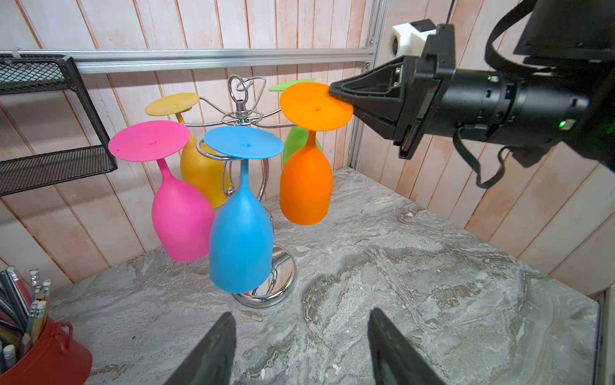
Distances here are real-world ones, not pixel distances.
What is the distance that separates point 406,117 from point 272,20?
0.485 meters

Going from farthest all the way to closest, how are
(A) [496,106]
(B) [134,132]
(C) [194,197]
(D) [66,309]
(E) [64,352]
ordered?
(D) [66,309] > (E) [64,352] > (C) [194,197] > (B) [134,132] > (A) [496,106]

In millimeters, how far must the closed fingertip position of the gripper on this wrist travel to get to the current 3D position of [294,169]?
205

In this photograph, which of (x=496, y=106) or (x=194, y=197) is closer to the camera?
(x=496, y=106)

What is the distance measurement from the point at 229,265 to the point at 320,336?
24.3cm

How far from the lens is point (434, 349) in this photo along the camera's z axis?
1.234ft

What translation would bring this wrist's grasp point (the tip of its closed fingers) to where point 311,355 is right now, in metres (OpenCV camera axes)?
(0.019, 0.196, 0.270)

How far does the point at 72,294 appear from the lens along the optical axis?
43.3cm

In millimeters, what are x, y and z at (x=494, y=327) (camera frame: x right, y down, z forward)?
(368, 228, 408)

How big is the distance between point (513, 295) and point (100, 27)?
0.918 m

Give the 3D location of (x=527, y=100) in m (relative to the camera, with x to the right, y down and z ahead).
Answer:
(0.183, -0.074, 0.174)

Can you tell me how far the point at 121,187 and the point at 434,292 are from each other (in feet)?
2.308

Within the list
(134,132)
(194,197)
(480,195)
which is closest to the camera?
(134,132)

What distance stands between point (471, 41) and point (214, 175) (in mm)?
686

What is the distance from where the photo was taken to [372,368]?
35.1 cm

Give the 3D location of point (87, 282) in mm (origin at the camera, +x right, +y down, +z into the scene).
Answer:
(-451, 165, 454)

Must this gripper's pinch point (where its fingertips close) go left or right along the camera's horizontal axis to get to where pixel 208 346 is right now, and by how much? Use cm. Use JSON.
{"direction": "left", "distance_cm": 3.1}

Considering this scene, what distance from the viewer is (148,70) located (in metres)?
0.378

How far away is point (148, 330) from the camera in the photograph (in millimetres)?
387

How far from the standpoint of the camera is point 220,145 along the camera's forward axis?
0.193m

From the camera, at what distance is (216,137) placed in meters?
0.203

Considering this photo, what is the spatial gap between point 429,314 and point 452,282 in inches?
4.32

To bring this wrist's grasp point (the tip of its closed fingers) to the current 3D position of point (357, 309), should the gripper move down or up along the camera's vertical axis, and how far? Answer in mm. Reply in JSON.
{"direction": "down", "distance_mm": 154}

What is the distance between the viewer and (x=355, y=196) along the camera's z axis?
72.7 cm

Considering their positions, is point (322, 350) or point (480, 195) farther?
point (480, 195)

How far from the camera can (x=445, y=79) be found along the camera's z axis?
0.164m

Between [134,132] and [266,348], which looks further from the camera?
[266,348]
